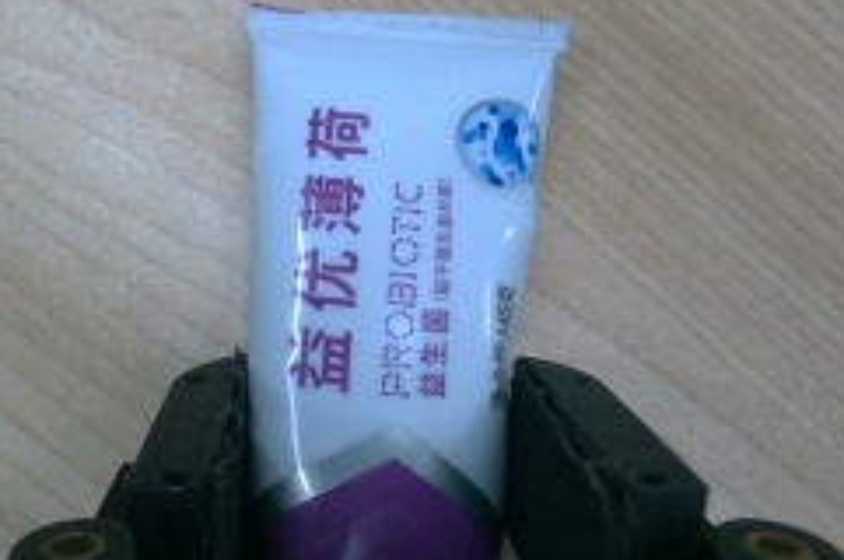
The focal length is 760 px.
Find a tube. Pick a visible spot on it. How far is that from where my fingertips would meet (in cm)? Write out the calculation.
Where the fingertips would meet: pixel (376, 428), depth ~ 11.2 cm
Tube: pixel (404, 99), depth ~ 10.3 cm
Ahead = object depth - fingertip depth = 10.3 - 11.2 = -0.9 cm
Right of the fingertips ~ 0.3 cm
Down from the fingertips ~ -4.5 cm
Distance = sqrt(ahead**2 + right**2 + down**2) = sqrt((-0.9)**2 + 0.3**2 + (-4.5)**2) = 4.6 cm
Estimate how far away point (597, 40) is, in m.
0.118
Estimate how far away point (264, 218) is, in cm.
10.2
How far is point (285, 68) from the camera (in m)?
0.106
